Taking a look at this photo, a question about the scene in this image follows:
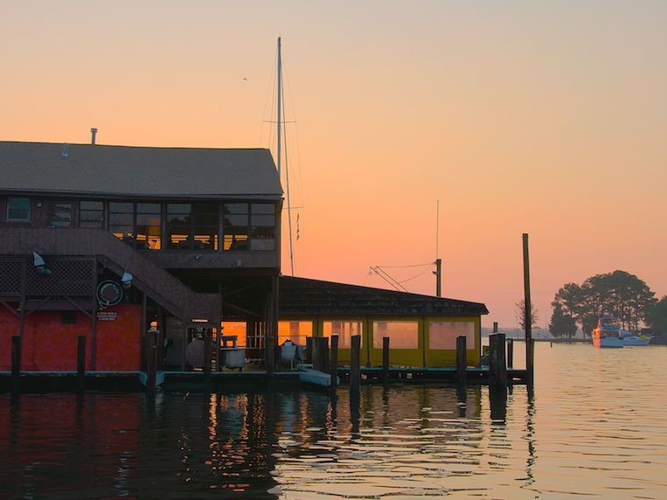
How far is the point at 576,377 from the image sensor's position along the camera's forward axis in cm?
5776

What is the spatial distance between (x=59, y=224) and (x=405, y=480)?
2623 centimetres

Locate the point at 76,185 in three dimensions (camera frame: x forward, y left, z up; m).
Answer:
(38.35, 11.21, 2.80)

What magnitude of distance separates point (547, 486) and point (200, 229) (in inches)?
986

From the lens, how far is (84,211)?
125 feet

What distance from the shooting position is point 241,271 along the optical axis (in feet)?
126

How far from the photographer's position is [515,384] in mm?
40658

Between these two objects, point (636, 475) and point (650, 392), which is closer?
point (636, 475)

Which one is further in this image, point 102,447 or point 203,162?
point 203,162

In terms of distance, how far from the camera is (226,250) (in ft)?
124

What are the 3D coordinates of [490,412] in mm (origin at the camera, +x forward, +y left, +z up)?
(28732, -5148, -5306)

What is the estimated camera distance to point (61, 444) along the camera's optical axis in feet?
65.1

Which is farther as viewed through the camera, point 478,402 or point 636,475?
point 478,402

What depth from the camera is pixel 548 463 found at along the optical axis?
18.3 metres

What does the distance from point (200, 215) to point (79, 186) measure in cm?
542

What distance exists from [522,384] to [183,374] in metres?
16.3

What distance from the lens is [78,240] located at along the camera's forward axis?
114 feet

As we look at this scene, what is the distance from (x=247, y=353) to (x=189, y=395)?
13929 millimetres

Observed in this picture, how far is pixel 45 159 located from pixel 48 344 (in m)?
10.6

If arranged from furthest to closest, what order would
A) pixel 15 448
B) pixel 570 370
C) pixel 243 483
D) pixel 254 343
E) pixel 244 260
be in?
pixel 570 370 → pixel 254 343 → pixel 244 260 → pixel 15 448 → pixel 243 483

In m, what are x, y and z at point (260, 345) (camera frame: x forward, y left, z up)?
(46.67, 3.90, -5.08)

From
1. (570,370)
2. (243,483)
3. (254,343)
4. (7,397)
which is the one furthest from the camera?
(570,370)

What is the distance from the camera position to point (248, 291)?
45234 millimetres
